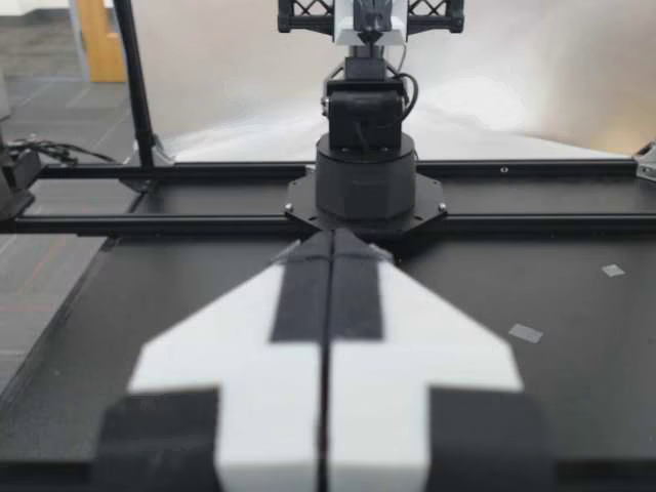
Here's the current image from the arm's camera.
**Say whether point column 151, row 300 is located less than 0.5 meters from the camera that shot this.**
no

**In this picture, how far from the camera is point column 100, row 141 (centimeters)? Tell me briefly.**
In camera coordinates, point column 100, row 141 has a depth of 281.5 centimeters.

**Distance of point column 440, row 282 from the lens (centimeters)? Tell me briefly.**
The z-distance from the camera to point column 440, row 282 is 69.1 centimeters.

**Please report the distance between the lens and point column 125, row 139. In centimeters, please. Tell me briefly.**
Point column 125, row 139 is at a depth of 281.9 centimeters.

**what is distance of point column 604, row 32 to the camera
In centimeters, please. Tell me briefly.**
Point column 604, row 32 is at a depth of 93.4 centimeters.

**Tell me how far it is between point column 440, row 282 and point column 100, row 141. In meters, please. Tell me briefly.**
Measured point to point, point column 440, row 282 and point column 100, row 141 are 2.443 meters apart.

